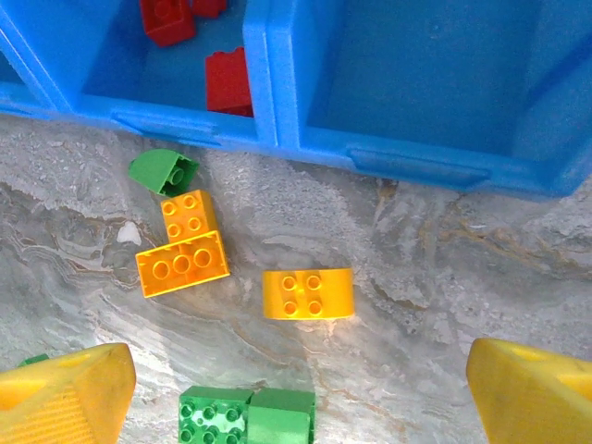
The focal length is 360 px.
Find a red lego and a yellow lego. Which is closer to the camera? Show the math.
Red lego: pixel (169, 23), depth ≈ 26.2 cm
Yellow lego: pixel (299, 295), depth ≈ 23.4 cm
Depths: 23.4 < 26.2
Closer to the camera: yellow lego
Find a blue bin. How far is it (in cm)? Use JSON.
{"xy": [459, 94], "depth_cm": 24.1}
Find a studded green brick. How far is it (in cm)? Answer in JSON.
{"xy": [213, 413], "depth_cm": 23.8}
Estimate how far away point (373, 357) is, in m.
0.241
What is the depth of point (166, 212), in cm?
25.4
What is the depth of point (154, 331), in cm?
27.2
